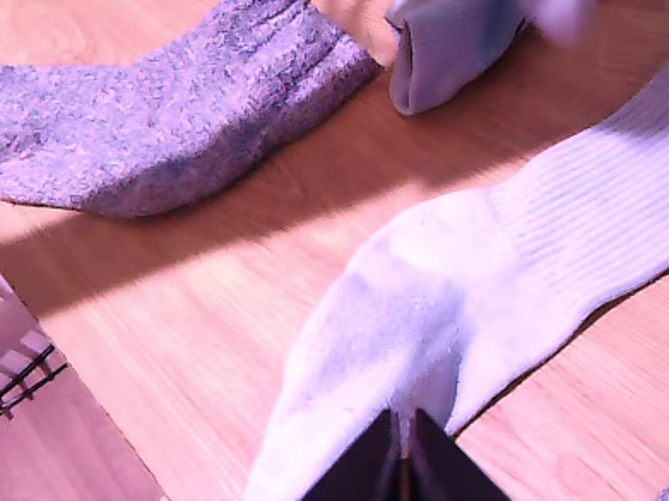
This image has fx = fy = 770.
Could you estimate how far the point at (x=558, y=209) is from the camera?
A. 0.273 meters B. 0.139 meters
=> A
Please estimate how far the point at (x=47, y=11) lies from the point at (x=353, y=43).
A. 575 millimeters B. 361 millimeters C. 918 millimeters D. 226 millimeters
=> D
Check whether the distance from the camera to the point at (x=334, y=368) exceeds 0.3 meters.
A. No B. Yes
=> A
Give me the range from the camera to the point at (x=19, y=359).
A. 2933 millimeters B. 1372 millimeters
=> B
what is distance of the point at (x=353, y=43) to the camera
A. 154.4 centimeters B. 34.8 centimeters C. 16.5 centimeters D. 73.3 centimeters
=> B
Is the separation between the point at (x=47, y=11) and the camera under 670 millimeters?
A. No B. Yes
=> B
